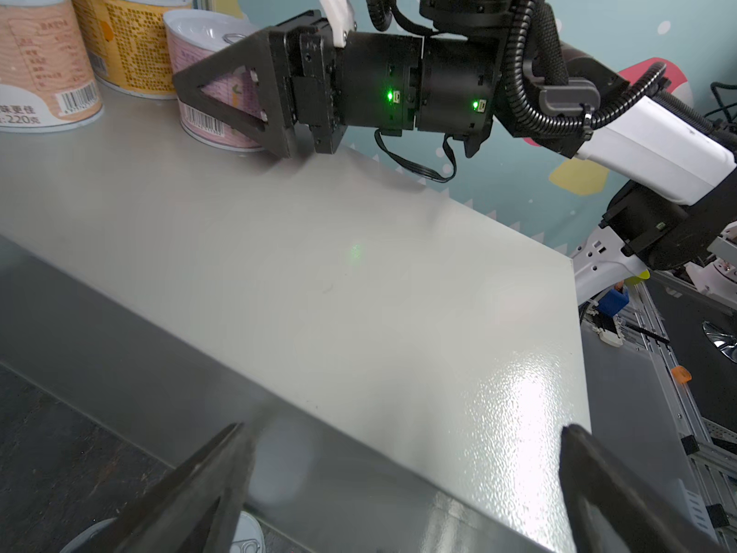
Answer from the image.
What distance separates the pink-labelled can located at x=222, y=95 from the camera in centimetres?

21.7 centimeters.

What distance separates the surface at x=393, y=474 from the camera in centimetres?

13.4 centimeters.

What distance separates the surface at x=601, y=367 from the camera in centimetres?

64.7 centimeters.

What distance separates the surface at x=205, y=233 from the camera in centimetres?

18.3 centimeters.

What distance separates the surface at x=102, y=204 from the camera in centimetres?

18.0 centimeters.

